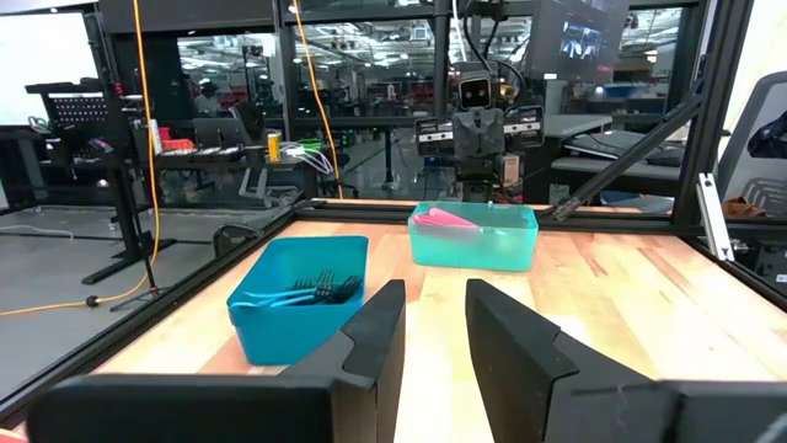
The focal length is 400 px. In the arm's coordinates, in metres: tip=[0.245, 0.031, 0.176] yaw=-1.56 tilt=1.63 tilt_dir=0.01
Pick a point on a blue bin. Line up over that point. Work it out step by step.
Blue bin: pixel (283, 332)
Where the gripper would land: below the picture
Offset right in the picture ≈ -0.115 m
Offset up in the picture ≈ 0.222 m
Picture right, in the arm's axes = (cos(yaw), sin(yaw)) = (cos(-1.56), sin(-1.56)) = (0.011, -1.000)
Picture up, in the arm's axes = (-sin(yaw), cos(yaw)) = (1.000, 0.011)
Move = offset right * picture right + offset up * picture up = -0.115 * (0.011, -1.000) + 0.222 * (1.000, 0.011) = (0.221, 0.117) m
Goal = tip + move = (0.245, 0.031) + (0.221, 0.117) = (0.466, 0.148) m
Length of the move = sqrt(0.221^2 + 0.117^2) = 0.250 m
Lined up before moving (within 0.02 m)? 0.250 >= 0.02, so no
